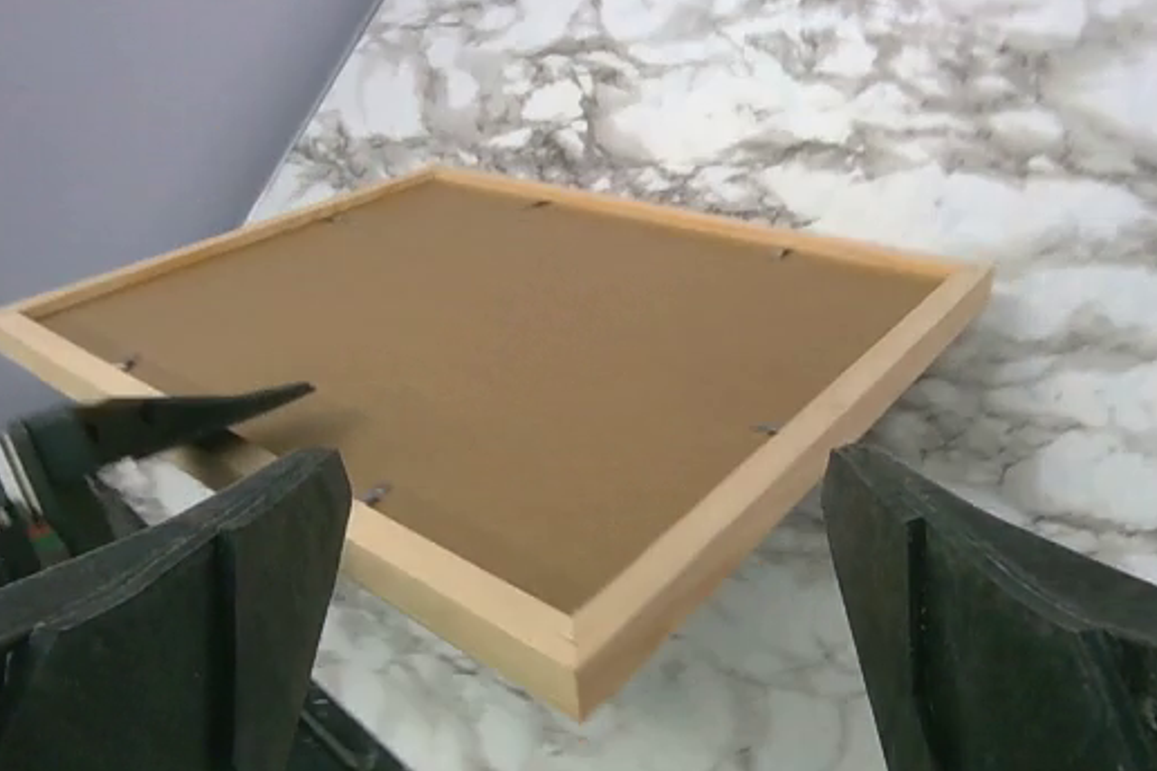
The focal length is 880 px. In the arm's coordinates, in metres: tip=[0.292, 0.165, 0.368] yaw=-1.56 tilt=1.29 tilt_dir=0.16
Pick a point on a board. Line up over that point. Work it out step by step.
Board: pixel (586, 391)
Going straight down, the gripper lands at: (929, 617)
Gap right in the picture ≈ -0.099 m
Gap up in the picture ≈ 0.084 m
Picture right, in the arm's axes = (cos(yaw), sin(yaw)) = (cos(-1.56), sin(-1.56)) = (0.011, -1.000)
Picture up, in the arm's axes = (-sin(yaw), cos(yaw)) = (1.000, 0.011)
Move = gap right × picture right + gap up × picture up = -0.099 × (0.011, -1.000) + 0.084 × (1.000, 0.011) = (0.083, 0.100) m
Target = tip + move = (0.292, 0.165) + (0.083, 0.100) = (0.375, 0.265) m
Distance to move = √(0.083² + 0.100²) = 0.130 m
Lined up already (within 0.02 m)? 0.130 ≥ 0.02, so no
